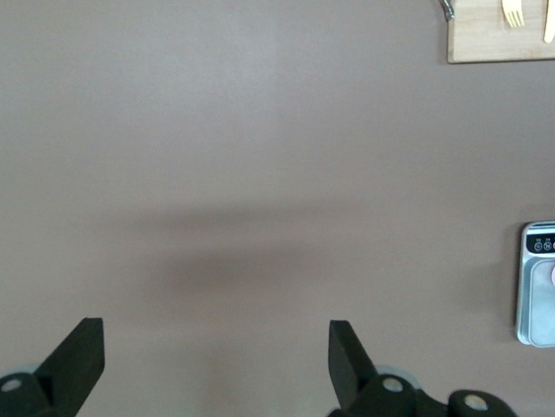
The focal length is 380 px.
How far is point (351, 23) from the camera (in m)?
0.545
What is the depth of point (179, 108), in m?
0.559
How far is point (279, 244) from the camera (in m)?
0.596
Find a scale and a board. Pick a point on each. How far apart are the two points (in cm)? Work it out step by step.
Scale: at (537, 284), depth ≈ 58.6 cm
Board: at (475, 32), depth ≈ 55.2 cm
Gap in the image plane ≈ 39.3 cm
Depth gap = 58.6 - 55.2 = 3.4 cm
Total distance = sqrt(gap in the image plane^2 + depth gap^2) = sqrt(39.3^2 + 3.4^2) = 39.4 cm
